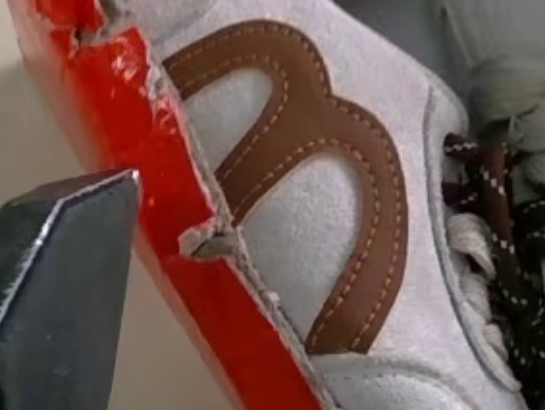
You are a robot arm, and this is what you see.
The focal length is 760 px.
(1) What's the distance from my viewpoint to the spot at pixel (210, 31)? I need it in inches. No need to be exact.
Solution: ~5 in
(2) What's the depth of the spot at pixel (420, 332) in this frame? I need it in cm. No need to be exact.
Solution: ~13 cm
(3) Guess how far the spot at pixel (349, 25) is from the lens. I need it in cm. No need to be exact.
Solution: ~14 cm
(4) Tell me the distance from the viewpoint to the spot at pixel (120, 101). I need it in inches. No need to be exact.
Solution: ~4 in
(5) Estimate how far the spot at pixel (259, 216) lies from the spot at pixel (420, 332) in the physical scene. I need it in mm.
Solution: ~34 mm
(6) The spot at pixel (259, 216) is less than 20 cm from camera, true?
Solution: yes
